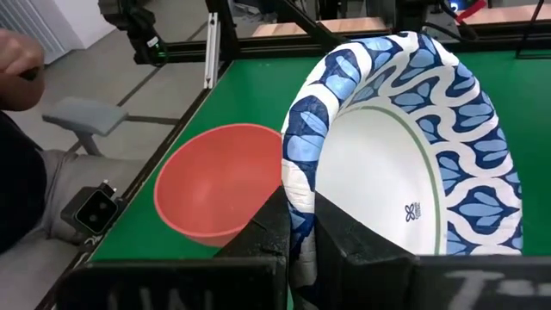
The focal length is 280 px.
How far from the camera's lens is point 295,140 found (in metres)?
0.086

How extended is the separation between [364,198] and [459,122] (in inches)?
2.56

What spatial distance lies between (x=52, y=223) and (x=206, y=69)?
467 millimetres

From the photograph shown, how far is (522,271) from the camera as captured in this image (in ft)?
0.114

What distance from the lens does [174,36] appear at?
3242mm

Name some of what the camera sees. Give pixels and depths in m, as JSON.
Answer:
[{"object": "blue-patterned bowl", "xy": [405, 164], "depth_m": 0.157}]

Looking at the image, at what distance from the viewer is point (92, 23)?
3.730 m

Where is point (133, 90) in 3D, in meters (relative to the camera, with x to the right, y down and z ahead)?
(-1.313, -0.604, 2.612)

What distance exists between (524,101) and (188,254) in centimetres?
48.7

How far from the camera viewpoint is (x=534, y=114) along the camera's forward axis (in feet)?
1.187

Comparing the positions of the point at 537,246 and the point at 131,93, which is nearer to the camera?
the point at 537,246

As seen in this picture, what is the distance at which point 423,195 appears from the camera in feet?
0.514

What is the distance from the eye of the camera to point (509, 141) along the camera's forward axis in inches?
13.36

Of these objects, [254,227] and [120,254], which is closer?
[254,227]

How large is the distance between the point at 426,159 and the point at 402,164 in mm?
14

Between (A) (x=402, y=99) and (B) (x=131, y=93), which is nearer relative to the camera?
(A) (x=402, y=99)

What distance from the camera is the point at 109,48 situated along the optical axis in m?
3.657

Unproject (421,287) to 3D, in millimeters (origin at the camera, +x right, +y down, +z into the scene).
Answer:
(19, 17, 36)
